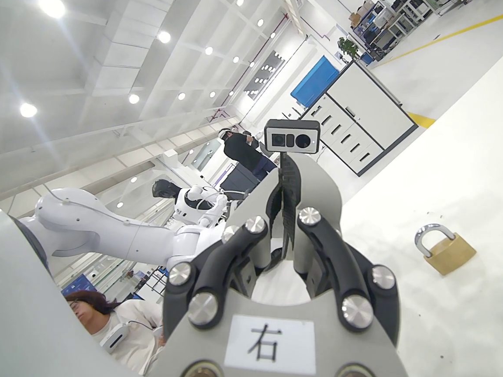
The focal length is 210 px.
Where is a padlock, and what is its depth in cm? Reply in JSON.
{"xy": [450, 254], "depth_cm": 21.8}
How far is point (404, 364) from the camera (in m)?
0.197
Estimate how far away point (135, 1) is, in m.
2.630
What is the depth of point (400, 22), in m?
4.420
